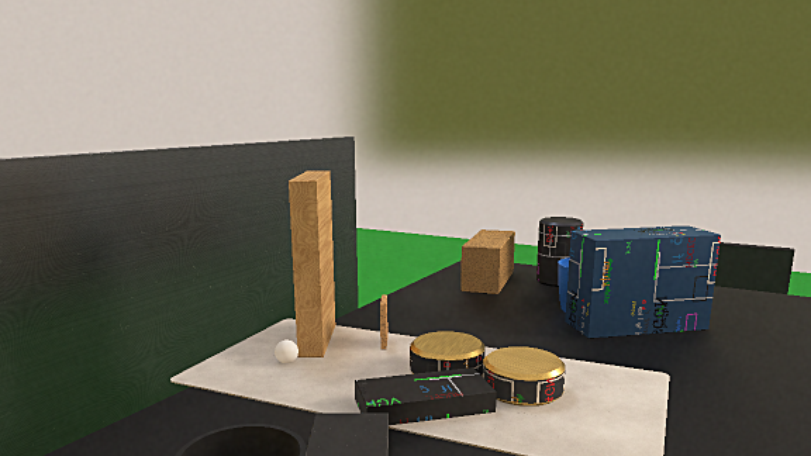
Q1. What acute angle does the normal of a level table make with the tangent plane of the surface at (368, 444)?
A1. 90°.

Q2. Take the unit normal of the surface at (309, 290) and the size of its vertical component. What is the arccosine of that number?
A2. 90°.

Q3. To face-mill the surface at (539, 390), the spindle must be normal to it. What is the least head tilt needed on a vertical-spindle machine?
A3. 90°.

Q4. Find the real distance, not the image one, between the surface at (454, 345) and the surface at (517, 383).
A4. 10 centimetres.

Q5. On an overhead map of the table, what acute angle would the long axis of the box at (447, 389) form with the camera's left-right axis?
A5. 15°.

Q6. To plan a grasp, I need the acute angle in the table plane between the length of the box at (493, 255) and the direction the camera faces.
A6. 18°.

